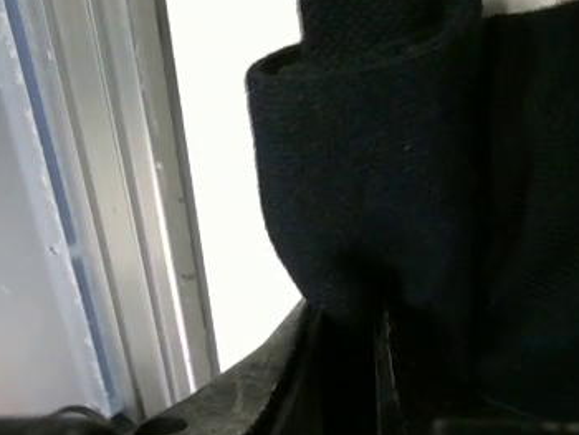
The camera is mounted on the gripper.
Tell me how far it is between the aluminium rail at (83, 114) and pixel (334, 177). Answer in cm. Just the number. 14.4
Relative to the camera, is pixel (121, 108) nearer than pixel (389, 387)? no
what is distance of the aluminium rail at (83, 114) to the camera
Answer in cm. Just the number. 23.2
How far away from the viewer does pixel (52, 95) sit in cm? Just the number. 24.0
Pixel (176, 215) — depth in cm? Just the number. 21.9
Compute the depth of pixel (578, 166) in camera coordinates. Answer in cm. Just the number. 10.8
